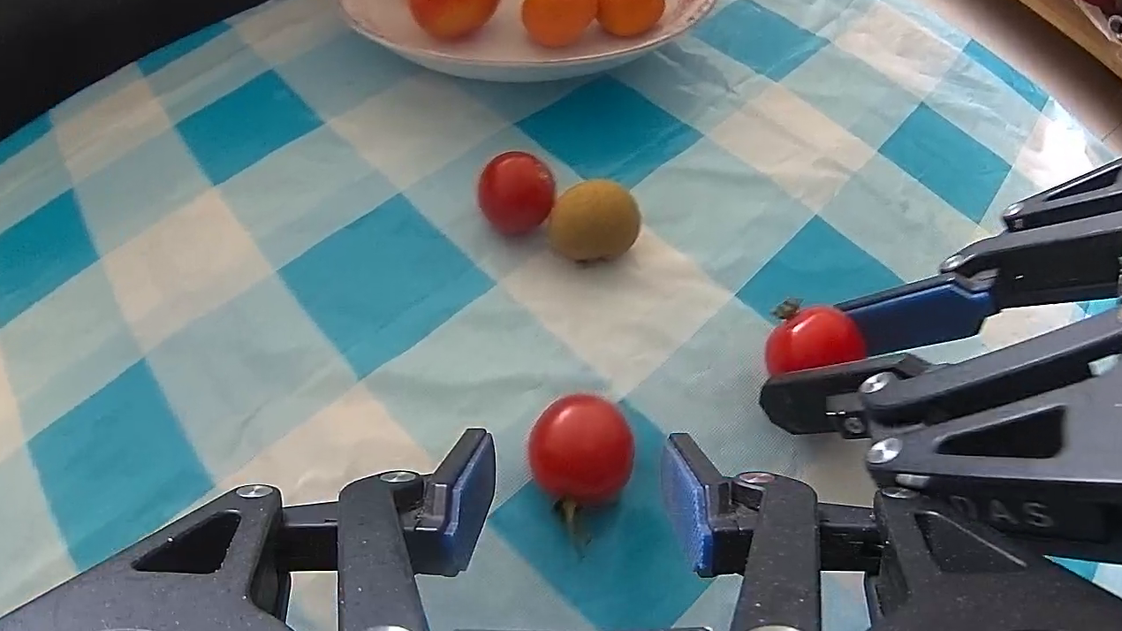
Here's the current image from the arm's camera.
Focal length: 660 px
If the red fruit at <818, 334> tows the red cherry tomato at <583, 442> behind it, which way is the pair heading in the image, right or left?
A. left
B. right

B

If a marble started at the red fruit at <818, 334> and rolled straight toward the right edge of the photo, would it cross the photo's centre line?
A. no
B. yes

A

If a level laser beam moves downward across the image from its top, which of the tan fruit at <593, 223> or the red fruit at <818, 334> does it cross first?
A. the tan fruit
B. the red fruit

A

